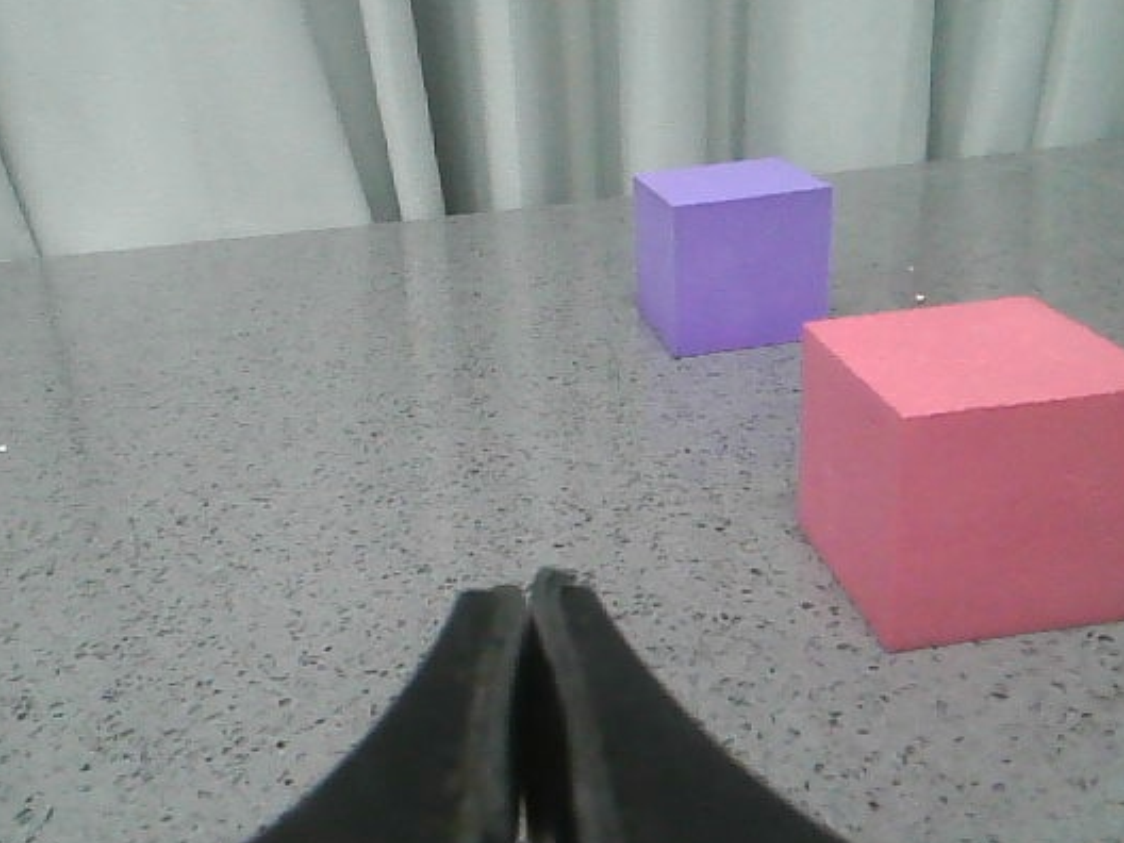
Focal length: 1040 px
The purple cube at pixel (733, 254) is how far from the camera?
38.7 cm
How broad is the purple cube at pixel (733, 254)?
8.3 cm
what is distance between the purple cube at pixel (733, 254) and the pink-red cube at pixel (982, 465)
18.4 cm
